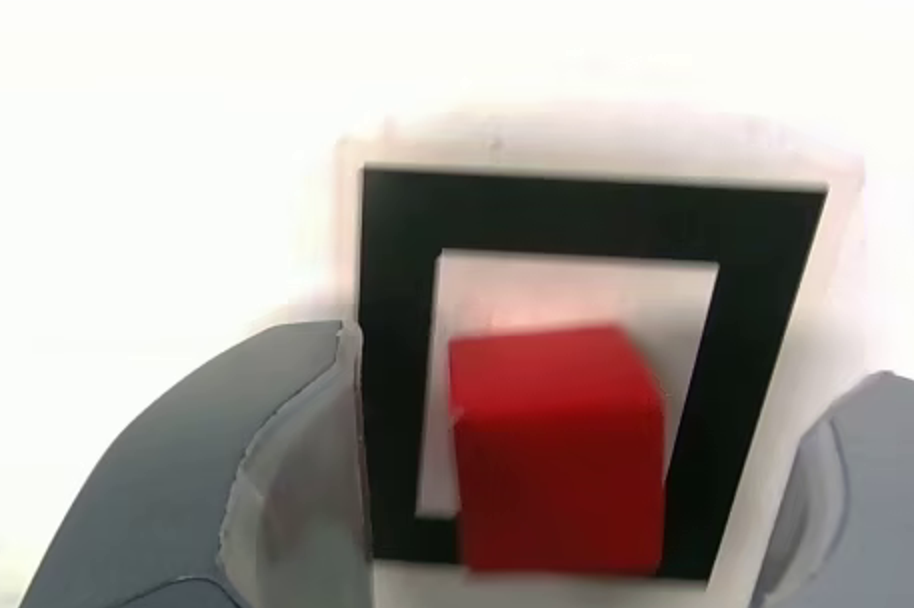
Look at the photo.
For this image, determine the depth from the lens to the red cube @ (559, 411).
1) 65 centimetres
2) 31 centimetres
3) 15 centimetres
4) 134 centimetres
3) 15 centimetres
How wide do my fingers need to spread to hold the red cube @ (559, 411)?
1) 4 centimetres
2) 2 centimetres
1) 4 centimetres
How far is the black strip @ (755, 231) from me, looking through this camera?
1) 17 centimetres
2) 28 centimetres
1) 17 centimetres
